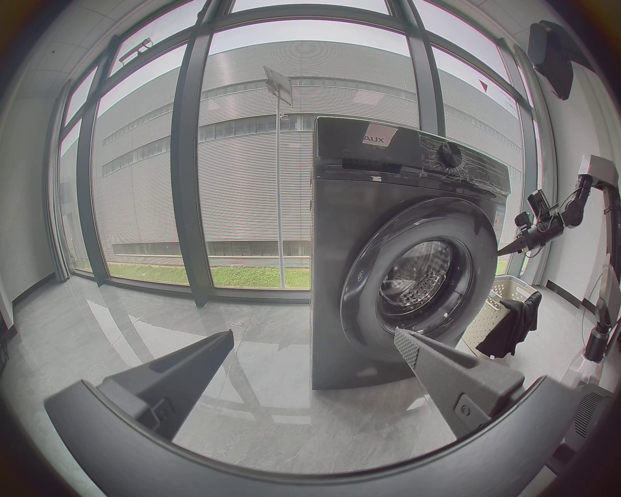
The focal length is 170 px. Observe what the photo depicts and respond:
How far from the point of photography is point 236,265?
1.069 meters

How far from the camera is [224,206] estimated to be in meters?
0.946

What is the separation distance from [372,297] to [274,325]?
0.708 meters

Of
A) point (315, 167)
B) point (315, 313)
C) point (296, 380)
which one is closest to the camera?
point (315, 167)

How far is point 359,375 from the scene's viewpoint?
0.481m

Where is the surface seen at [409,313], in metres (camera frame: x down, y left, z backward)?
(0.216, -0.328, -0.483)

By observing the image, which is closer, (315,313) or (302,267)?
(315,313)

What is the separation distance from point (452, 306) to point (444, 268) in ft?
0.405

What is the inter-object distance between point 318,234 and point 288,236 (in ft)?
2.298

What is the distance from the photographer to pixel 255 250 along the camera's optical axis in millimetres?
1038

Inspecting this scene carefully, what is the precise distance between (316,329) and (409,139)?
48.1 centimetres

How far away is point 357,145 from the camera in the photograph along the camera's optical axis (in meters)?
0.269

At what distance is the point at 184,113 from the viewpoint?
25.32 inches

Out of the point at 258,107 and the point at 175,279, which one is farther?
the point at 175,279

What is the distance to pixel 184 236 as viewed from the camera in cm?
83.7

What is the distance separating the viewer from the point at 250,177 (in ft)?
2.947

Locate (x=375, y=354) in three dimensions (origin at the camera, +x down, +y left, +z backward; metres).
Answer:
(0.298, -0.184, -0.404)

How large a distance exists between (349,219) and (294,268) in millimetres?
802

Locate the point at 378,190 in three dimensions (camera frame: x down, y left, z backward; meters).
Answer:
(-0.112, -0.131, -0.299)

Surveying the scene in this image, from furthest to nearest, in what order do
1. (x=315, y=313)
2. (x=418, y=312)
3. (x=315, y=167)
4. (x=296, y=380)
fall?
(x=296, y=380) → (x=418, y=312) → (x=315, y=313) → (x=315, y=167)

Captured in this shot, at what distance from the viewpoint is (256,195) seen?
0.931m

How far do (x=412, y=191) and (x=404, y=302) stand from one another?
1.157ft

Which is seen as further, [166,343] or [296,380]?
[166,343]
